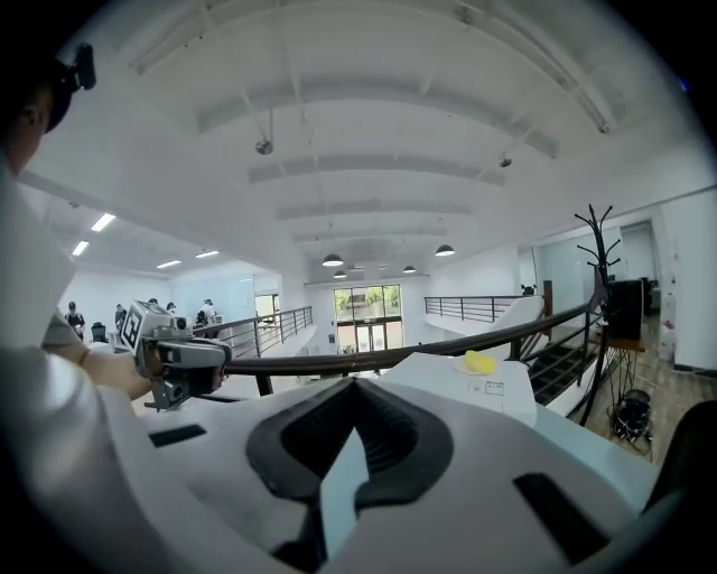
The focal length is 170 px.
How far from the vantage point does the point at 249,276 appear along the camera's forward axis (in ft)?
15.890

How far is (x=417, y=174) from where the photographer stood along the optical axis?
2949mm

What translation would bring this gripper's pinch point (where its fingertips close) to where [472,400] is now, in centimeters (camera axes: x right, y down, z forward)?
(26.3, 19.1, 19.3)

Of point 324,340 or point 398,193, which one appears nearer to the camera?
point 398,193

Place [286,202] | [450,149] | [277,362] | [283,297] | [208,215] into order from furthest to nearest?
[283,297] → [286,202] → [450,149] → [208,215] → [277,362]

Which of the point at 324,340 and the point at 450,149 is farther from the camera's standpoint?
the point at 324,340

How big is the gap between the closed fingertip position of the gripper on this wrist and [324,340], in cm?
806.9

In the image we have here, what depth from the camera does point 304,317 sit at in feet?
21.992

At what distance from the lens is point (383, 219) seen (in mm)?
4636

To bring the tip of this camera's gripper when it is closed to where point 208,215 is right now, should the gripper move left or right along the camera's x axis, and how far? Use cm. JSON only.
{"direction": "left", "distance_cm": 229.0}

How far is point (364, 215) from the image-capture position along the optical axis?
4376 millimetres

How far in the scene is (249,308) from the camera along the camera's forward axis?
4.750 metres

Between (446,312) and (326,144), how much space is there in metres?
6.545

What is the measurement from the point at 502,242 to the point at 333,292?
6649 millimetres

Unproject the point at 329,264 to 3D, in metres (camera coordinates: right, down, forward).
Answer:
(-0.705, -0.695, 4.062)

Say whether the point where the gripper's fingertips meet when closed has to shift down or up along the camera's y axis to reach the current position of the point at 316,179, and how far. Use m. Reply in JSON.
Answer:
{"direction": "up", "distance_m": 2.288}

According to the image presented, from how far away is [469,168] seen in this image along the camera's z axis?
2.689 m

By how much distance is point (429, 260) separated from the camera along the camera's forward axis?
728.9cm

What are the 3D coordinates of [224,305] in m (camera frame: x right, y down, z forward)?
(-4.321, 0.419, 4.609)

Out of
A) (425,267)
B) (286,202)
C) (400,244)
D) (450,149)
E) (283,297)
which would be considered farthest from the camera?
(425,267)

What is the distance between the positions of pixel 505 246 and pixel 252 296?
7389 mm

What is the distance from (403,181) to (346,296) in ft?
18.329

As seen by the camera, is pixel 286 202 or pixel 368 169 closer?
pixel 368 169

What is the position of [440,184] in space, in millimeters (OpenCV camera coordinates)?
(1864, -2456, 3236)

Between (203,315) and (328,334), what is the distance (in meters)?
5.125

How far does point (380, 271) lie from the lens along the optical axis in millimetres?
7377

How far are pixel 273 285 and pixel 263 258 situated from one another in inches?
70.15
